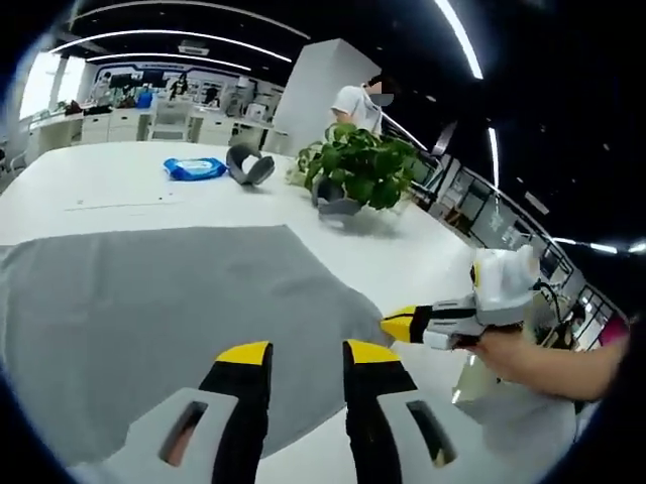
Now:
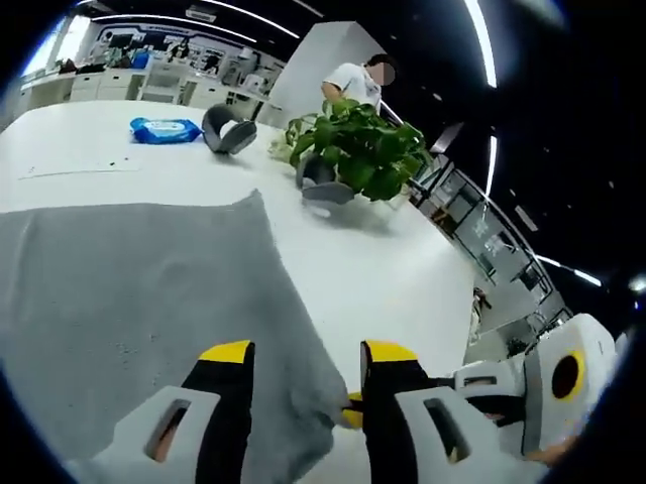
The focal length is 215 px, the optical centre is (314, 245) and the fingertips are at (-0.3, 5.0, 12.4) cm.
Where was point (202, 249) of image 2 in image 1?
[251, 256]
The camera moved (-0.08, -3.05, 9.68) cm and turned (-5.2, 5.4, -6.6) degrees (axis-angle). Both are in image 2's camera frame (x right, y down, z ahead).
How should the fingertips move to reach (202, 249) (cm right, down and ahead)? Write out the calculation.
Match in image 1: (251, 256)
Lens distortion: too large to triangulate
Depth by eye ≈ 22.4 cm
Right of the camera ≈ -13.0 cm
Down from the camera ≈ 0.5 cm
Offset = (right, down, depth) - fingertips = (-13.0, 0.5, 22.4) - (-0.3, 5.0, 12.4) = (-12.7, -4.5, 10.0) cm
Is that point where the fingertips would close? no
